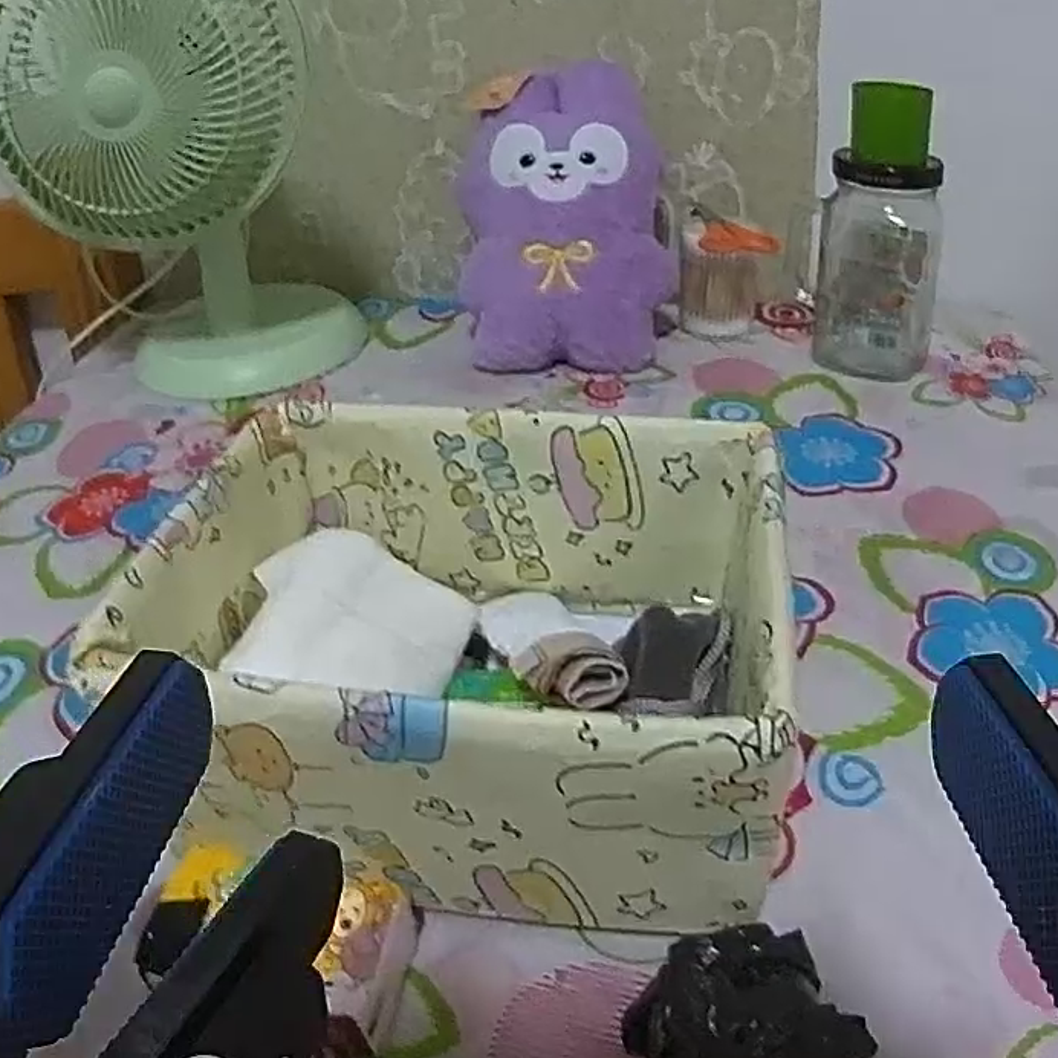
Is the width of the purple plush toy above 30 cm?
No
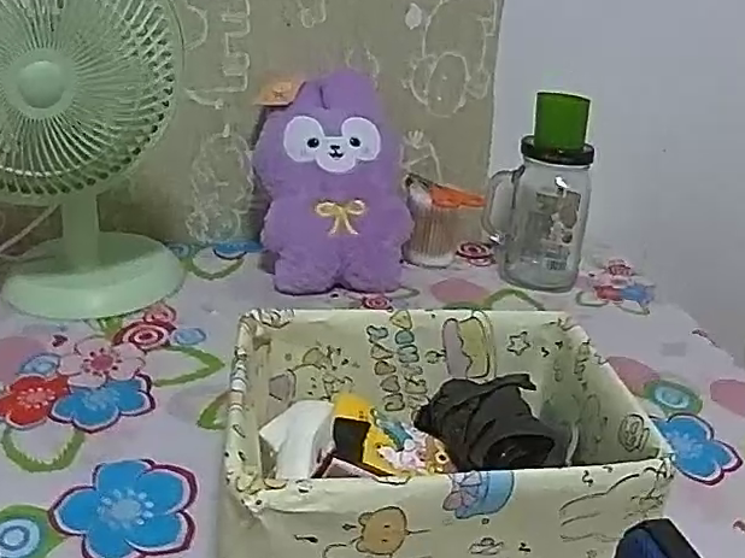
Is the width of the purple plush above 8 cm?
Yes
